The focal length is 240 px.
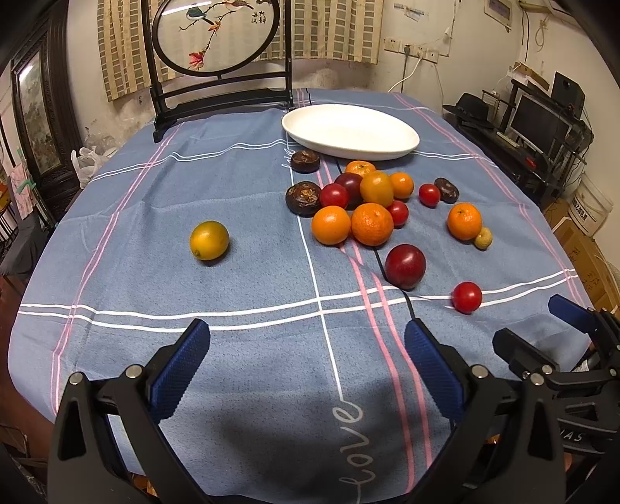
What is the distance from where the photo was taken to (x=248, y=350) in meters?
0.168

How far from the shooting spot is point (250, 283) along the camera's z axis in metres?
0.210

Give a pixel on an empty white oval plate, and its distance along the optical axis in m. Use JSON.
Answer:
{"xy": [350, 131], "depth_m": 0.425}

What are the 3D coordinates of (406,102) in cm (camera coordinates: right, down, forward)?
(33.2, -50.6, 61.9)

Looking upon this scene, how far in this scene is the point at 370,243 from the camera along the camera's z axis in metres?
0.228

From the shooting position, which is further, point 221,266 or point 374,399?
point 221,266

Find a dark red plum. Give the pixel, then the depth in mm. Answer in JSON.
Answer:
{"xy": [405, 266], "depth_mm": 187}

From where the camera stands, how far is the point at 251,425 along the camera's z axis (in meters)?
0.124

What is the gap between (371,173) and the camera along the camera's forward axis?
0.237m

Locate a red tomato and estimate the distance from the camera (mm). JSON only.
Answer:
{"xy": [466, 297], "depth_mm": 177}

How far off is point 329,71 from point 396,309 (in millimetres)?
1269

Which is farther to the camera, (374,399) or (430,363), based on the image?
(374,399)

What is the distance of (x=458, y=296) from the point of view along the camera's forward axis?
182 millimetres

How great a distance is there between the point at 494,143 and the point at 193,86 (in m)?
1.260

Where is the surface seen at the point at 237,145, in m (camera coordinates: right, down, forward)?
(-0.124, -0.197, 0.384)

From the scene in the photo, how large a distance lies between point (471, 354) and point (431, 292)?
7.5cm

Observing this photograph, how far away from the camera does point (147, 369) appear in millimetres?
65

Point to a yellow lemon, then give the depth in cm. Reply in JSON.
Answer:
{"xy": [209, 239], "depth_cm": 20.6}

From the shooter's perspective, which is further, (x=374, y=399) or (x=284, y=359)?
(x=284, y=359)

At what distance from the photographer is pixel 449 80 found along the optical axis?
3.066 ft

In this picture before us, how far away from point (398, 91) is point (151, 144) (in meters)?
1.236

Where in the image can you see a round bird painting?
[217,35]
